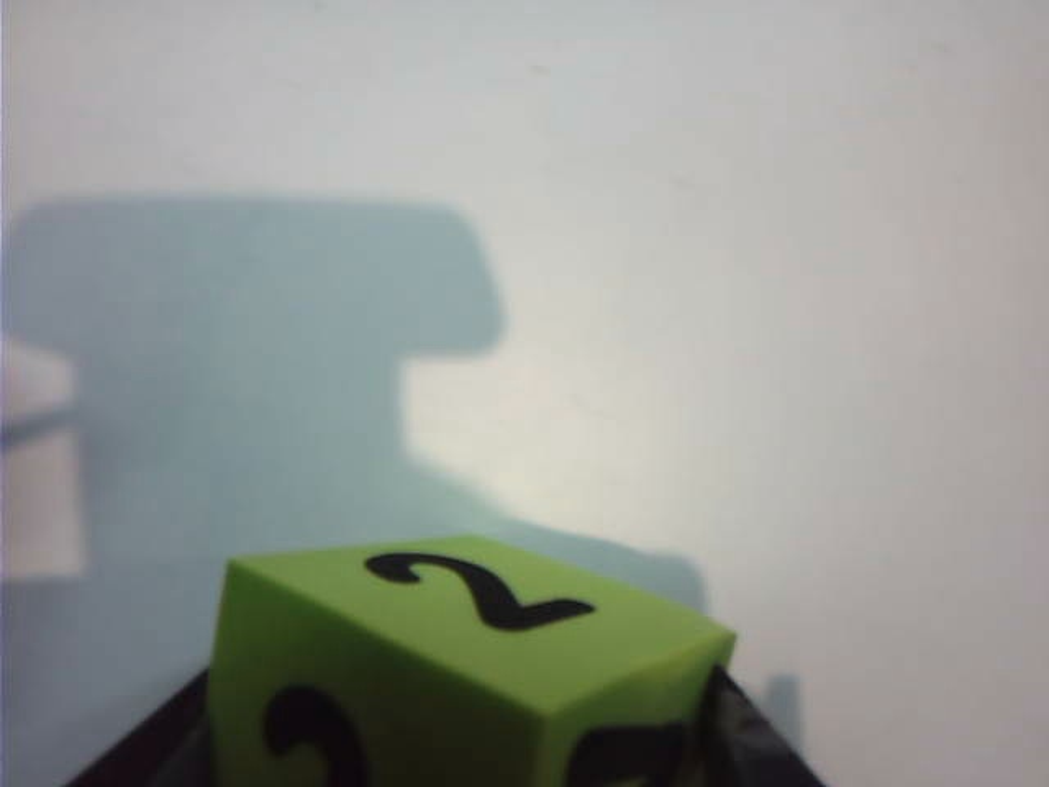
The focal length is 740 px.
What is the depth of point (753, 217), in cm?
13.4
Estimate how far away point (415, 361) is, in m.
0.126
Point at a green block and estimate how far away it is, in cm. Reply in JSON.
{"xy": [467, 659], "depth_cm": 7.1}
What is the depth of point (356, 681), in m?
0.074
